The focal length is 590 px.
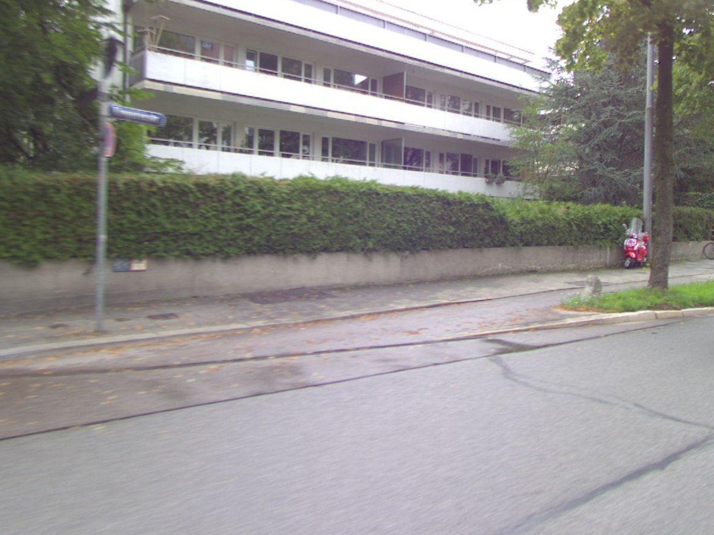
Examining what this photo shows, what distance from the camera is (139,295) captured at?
9.86m

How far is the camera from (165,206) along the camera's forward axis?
32.2ft

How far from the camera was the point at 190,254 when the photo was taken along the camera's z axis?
1030 cm

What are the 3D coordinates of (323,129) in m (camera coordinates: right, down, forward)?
(-1.34, -5.36, 23.76)

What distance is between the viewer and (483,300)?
11262mm

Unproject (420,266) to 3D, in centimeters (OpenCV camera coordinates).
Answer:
(148, -5, 1383)

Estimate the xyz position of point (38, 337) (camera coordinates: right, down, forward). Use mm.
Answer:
(-3811, 796, 7316)

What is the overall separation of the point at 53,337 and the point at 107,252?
7.78 feet

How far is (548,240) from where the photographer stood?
17.0m

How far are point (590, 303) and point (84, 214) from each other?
8498mm

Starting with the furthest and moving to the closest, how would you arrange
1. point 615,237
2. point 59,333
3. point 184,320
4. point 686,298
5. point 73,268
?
1. point 615,237
2. point 686,298
3. point 73,268
4. point 184,320
5. point 59,333

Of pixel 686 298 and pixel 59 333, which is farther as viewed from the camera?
pixel 686 298

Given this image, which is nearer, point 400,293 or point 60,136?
point 60,136

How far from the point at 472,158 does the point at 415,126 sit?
5.84 m

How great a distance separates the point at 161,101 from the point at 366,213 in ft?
35.1

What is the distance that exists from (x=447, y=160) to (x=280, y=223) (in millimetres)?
18775

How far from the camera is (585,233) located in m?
18.3

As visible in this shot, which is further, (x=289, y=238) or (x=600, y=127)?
(x=600, y=127)

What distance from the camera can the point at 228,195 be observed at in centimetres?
1047

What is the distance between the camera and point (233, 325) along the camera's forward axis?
27.5 ft

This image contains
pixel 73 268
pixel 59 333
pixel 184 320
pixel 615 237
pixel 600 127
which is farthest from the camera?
pixel 600 127

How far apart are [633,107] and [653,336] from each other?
805 inches

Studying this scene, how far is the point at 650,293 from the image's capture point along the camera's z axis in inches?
441
